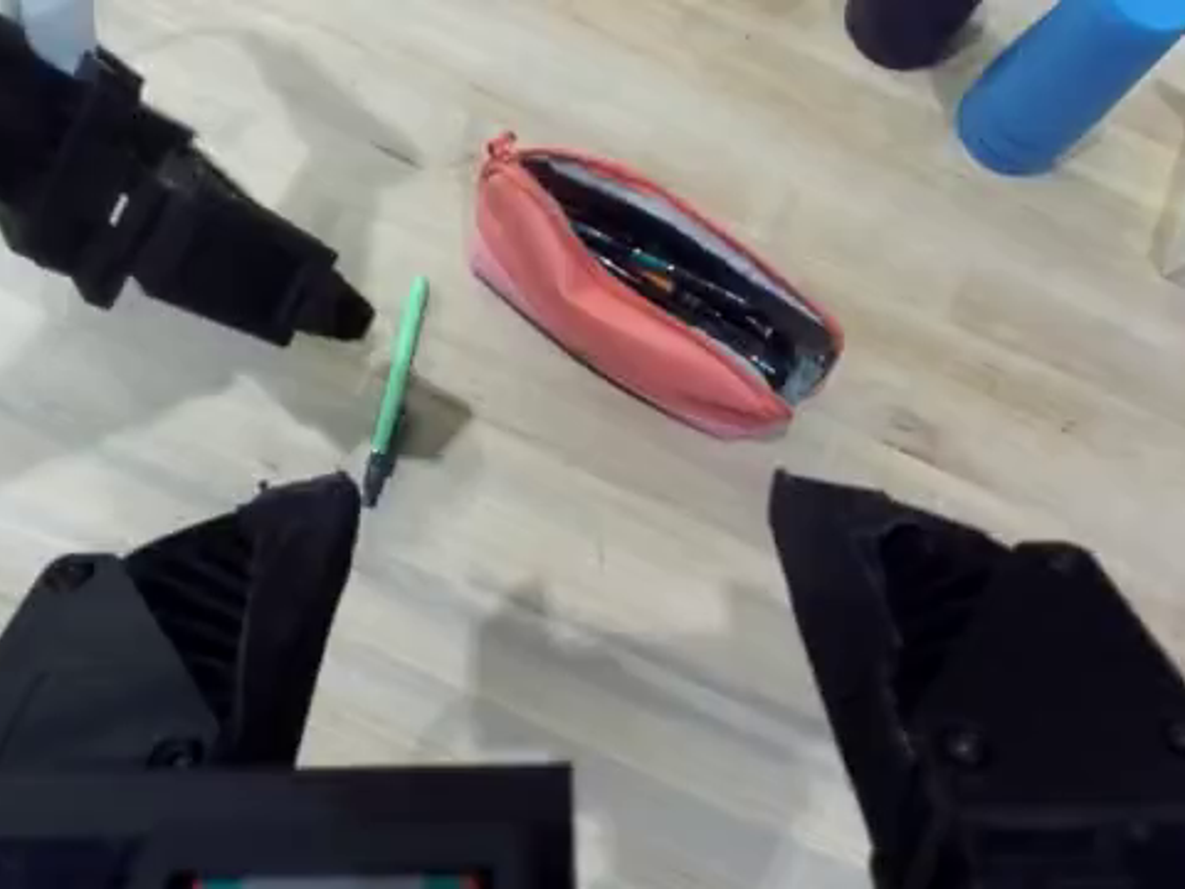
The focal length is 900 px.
[request] Find the true width of the bag at pixel (628, 275).
[reply] about 104 mm
